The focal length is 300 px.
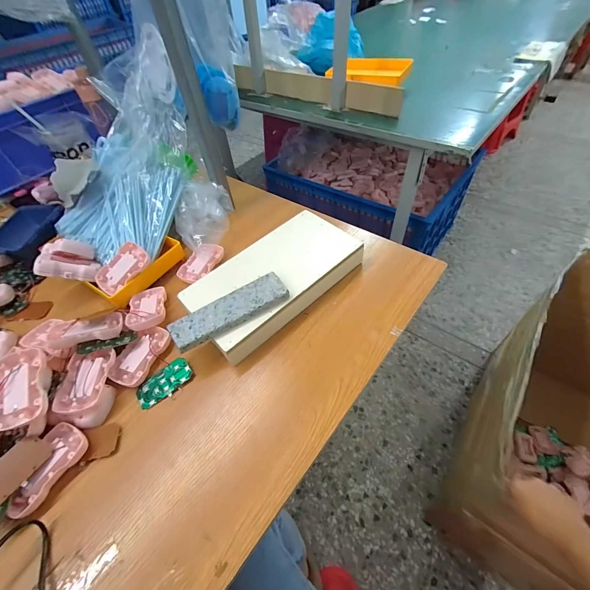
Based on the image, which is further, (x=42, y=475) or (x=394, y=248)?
(x=394, y=248)

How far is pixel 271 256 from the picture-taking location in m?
0.484

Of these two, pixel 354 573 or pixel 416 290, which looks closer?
pixel 416 290

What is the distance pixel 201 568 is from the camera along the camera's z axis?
0.914ft

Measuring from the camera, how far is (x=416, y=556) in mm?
828

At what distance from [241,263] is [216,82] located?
0.296 metres

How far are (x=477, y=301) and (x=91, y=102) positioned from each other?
5.117ft

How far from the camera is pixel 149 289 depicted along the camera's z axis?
506 millimetres

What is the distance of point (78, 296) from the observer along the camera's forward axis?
0.554 meters

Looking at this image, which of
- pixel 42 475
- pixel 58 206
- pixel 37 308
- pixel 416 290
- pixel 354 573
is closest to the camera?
pixel 42 475

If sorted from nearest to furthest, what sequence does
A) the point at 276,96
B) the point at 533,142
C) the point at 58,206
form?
the point at 58,206
the point at 276,96
the point at 533,142

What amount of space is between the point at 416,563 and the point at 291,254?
0.941m

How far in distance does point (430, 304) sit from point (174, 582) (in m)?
1.304

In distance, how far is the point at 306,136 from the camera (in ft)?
4.739

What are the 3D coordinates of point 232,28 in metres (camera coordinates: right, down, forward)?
(-0.224, -0.958, 1.062)

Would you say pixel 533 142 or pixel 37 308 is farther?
pixel 533 142

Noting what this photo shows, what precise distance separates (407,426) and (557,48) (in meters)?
1.441

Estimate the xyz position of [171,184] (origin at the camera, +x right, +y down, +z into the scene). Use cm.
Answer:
(-23.4, -21.0, 56.2)

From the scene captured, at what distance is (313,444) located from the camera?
336 mm

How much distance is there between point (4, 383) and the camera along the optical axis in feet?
1.151

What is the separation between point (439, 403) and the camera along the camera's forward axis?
1080mm

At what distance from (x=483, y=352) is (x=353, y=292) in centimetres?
100.8

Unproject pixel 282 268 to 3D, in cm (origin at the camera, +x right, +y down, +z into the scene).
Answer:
(-2.0, -4.3, 47.8)
